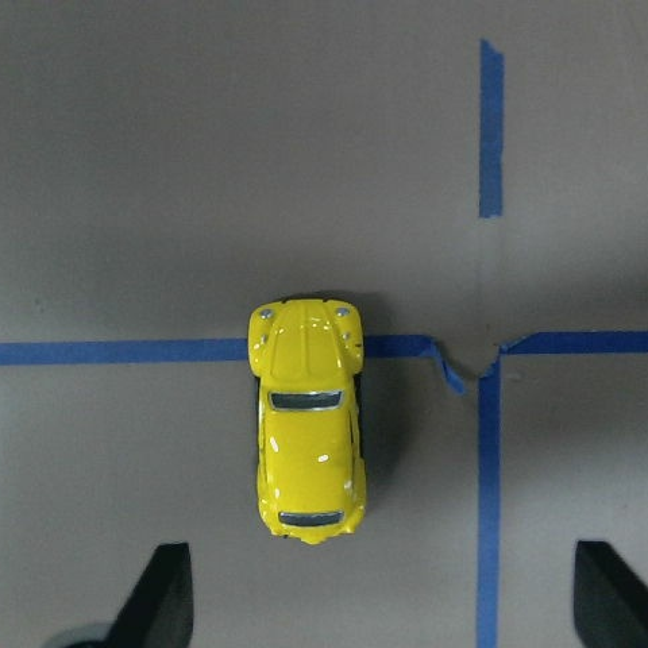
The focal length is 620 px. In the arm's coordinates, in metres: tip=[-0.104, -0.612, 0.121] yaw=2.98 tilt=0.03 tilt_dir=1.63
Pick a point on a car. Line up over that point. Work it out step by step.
Car: pixel (304, 343)
Where the gripper would land: (363, 424)
Error right in the image ≈ -0.024 m
Error up in the image ≈ 0.038 m
Image right, in the arm's axes = (cos(yaw), sin(yaw)) = (cos(2.98), sin(2.98)) = (-0.987, 0.161)
Image up, in the arm's axes = (-sin(yaw), cos(yaw)) = (-0.161, -0.987)
Move = error right * image right + error up * image up = -0.024 * (-0.987, 0.161) + 0.038 * (-0.161, -0.987) = (0.018, -0.041) m
New position = tip + move = (-0.104, -0.612) + (0.018, -0.041) = (-0.086, -0.653) m
Length of the move = sqrt(0.018^2 + (-0.041)^2) = 0.045 m
Lined up before moving (within 0.02 m)? 0.045 >= 0.02, so no
